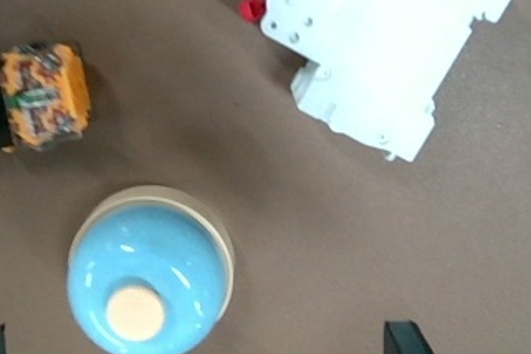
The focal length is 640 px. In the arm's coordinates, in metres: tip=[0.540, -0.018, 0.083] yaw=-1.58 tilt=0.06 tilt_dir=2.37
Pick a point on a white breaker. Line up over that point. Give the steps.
White breaker: pixel (377, 9)
Where the gripper would land: (214, 229)
Offset right in the picture ≈ 0.054 m
Offset up in the picture ≈ 0.081 m
Picture right, in the arm's axes = (cos(yaw), sin(yaw)) = (cos(-1.58), sin(-1.58)) = (-0.009, -1.000)
Picture up, in the arm's axes = (-sin(yaw), cos(yaw)) = (1.000, -0.009)
Move = offset right · picture right + offset up · picture up = 0.054 · (-0.009, -1.000) + 0.081 · (1.000, -0.009) = (0.081, -0.055) m
New position = tip + move = (0.540, -0.018) + (0.081, -0.055) = (0.621, -0.073) m
Distance to move = √(0.081² + (-0.055)²) = 0.098 m
Lined up before moving (within 0.02 m)? 0.098 ≥ 0.02, so no
